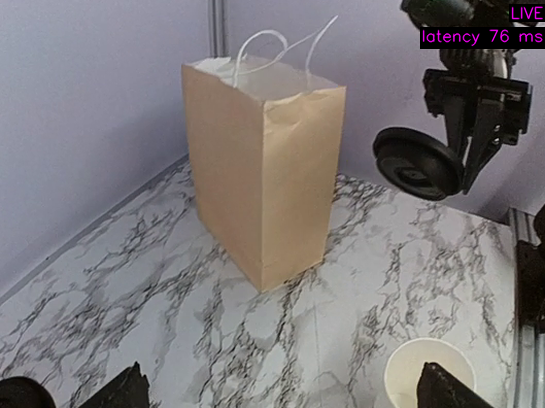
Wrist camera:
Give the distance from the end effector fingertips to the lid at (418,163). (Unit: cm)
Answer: 21 centimeters.
